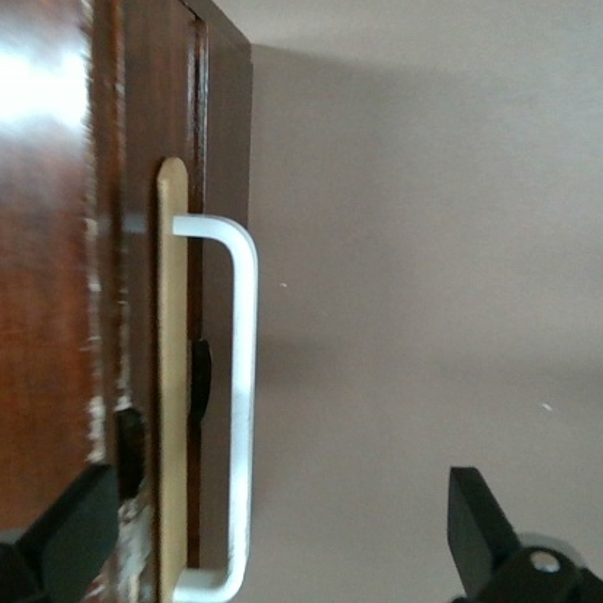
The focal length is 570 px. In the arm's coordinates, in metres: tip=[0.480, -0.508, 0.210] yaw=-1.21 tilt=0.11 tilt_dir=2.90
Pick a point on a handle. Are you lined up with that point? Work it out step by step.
Handle: pixel (238, 408)
Where the gripper would land: (323, 317)
Error right in the image ≈ -0.025 m
Error up in the image ≈ 0.003 m
Image right, in the arm's axes = (cos(yaw), sin(yaw)) = (cos(-1.21), sin(-1.21)) = (0.353, -0.936)
Image up, in the arm's axes = (-sin(yaw), cos(yaw)) = (0.936, 0.353)
Move = error right × image right + error up × image up = -0.025 × (0.353, -0.936) + 0.003 × (0.936, 0.353) = (-0.006, 0.024) m
New position = tip + move = (0.480, -0.508) + (-0.006, 0.024) = (0.474, -0.484) m
Length of the move = √((-0.006)² + 0.024²) = 0.025 m
Lined up (within 0.02 m)? 0.025 ≥ 0.02, so no
